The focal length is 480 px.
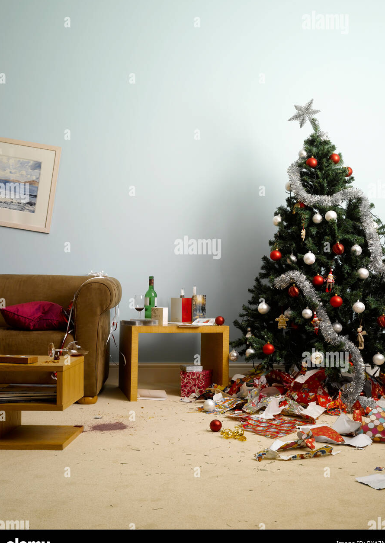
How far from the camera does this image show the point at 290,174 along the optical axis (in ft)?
10.0

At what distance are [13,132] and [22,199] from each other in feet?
1.67

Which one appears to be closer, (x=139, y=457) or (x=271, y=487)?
(x=271, y=487)

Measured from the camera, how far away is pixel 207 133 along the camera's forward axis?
371 cm

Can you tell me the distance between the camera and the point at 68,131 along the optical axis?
143 inches

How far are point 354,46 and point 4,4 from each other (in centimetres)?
274

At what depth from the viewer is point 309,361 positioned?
114 inches

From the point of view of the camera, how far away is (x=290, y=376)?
2.93 meters

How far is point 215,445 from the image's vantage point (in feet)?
6.63

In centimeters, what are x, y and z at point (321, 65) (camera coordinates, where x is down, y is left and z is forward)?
(-165, -104, 380)

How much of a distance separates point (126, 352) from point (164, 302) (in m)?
0.56

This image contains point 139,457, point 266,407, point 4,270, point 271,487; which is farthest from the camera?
point 4,270

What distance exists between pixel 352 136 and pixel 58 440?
313 centimetres

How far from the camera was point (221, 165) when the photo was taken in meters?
3.71

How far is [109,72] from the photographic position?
12.0 ft

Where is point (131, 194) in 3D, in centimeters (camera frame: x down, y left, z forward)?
(-59, 46, 364)

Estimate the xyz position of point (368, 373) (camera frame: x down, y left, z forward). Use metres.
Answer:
(0.65, -1.12, 3.04)

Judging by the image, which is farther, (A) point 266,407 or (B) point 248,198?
(B) point 248,198

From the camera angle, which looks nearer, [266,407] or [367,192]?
[266,407]

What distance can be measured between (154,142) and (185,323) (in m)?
1.46

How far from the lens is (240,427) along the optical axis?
7.61 ft

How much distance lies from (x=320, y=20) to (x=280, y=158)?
1.19 metres

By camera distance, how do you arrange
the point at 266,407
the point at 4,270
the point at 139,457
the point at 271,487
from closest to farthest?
the point at 271,487 → the point at 139,457 → the point at 266,407 → the point at 4,270
